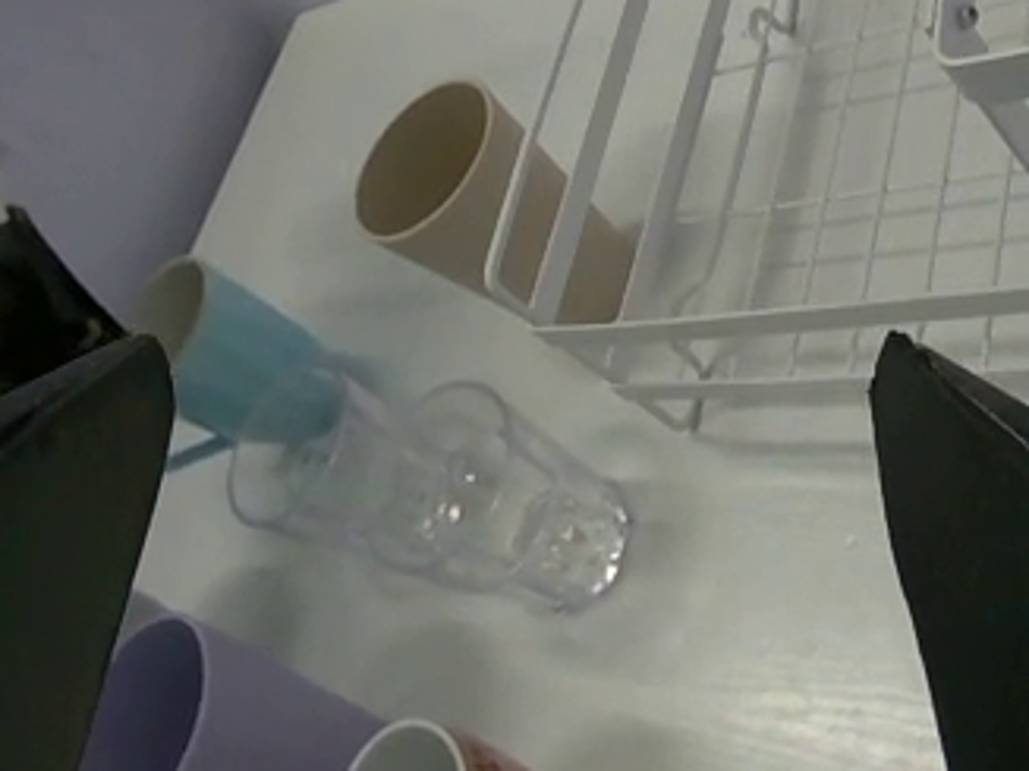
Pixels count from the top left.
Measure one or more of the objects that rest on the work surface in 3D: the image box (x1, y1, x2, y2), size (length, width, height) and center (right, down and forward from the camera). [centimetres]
clear glass mug: [230, 371, 633, 611], [28.0, 9.7, 1.9], [-5.2, 4.4, 65.5] cm

